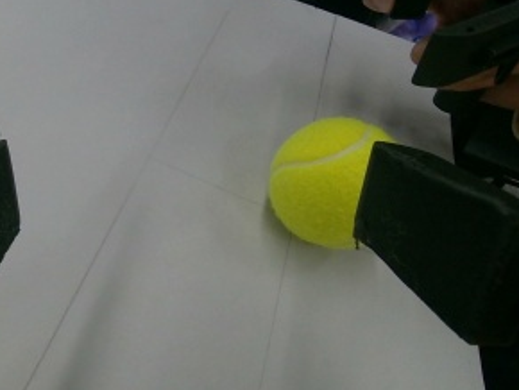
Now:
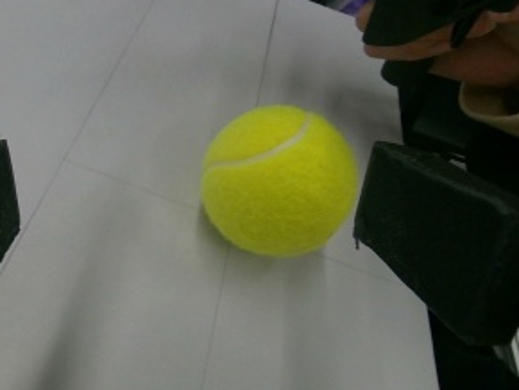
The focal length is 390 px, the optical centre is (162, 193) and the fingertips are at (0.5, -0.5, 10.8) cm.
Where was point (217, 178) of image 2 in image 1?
[286, 176]
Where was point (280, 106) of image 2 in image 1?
[343, 118]
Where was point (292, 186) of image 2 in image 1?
[354, 185]
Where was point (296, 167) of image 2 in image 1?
[358, 168]
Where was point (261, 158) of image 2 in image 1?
[327, 160]
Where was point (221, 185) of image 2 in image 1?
[290, 182]
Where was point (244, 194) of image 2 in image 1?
[311, 189]
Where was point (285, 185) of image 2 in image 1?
[348, 183]
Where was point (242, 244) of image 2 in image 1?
[304, 235]
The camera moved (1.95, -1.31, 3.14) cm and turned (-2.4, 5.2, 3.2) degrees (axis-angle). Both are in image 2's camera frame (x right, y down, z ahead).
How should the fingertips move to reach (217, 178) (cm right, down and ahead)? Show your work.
In image 1: (286, 176)
Lens distortion: small
Corrected for the turn = (286, 176) rotated by (2.4, -5.2, -3.2) degrees = (247, 154)
Disparity in x = 247 - 217 = 30 px
Pixels from centre = 247 - 162 = 85 px
Depth = (focal length * move right - pixels from centre * move ahead) / disparity = (390 * 1.95 - 85 * 3.14) / 30 = (760.5 - 266.9) / 30 = 493.6 / 30 = 16.5 cm
Right of the camera = (x - centre x) * depth / focal length = (217 - 162) * 16.5 / 390 = 2.3 cm
Down from the camera = (y - centre y) * depth / focal length = (178 - 193) * 16.5 / 390 = -0.6 cm
From the fingertips = (right, down, depth) - fingertips = (2.3, -0.6, 16.5) - (0.5, -0.5, 10.8) = (1.8, -0.1, 5.7) cm
Is that point where the fingertips would close? no
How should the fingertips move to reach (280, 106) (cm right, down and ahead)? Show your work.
In image 1: (343, 118)
Lens distortion: small, but the shift is too small to rely on once the turn is undone
Depth by eye: about 16.8 cm
Right of the camera = (x - centre x) * depth / focal length = (280 - 162) * 16.8 / 390 = 5.1 cm
Down from the camera = (y - centre y) * depth / focal length = (106 - 193) * 16.8 / 390 = -3.7 cm
From the fingertips = (right, down, depth) - fingertips = (5.1, -3.7, 16.8) - (0.5, -0.5, 10.8) = (4.6, -3.2, 6.0) cm
Is that point where the fingertips would close? no
